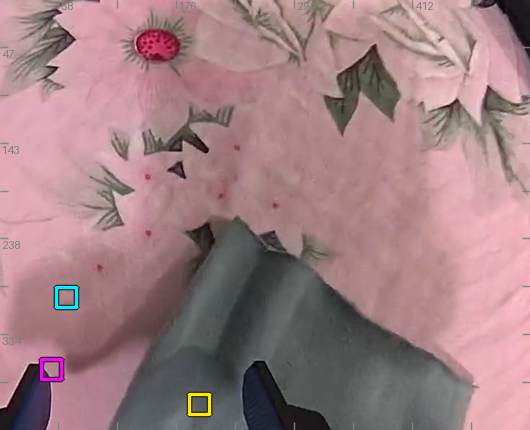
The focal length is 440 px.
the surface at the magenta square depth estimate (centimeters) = 12
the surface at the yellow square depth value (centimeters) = 12
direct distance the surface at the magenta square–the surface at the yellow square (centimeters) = 5
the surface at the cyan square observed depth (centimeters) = 12
